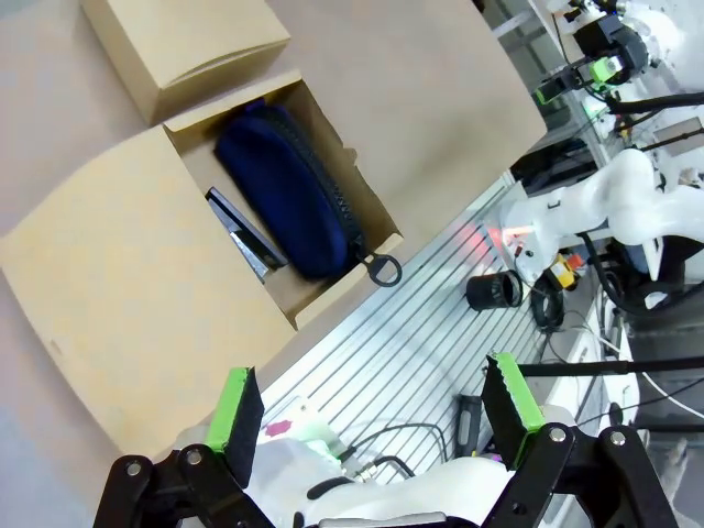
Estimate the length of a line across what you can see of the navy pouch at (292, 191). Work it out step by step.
Physical size ≈ 21.5 cm
Opposite edges: (237, 116), (349, 269)
Apparent size = √((349 − 237)² + (269 − 116)²) = 190 px
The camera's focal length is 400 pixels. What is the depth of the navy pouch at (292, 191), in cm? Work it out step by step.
Depth = focal length × physical size ÷ apparent size = 400 × 21.5 ÷ 190 = 45.3 cm
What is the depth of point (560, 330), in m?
1.043
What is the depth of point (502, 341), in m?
0.918
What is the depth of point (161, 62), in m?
0.334
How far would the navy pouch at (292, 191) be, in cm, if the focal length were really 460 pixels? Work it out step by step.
Depth = focal length × physical size ÷ apparent size = 460 × 21.5 ÷ 190 = 52.1 cm
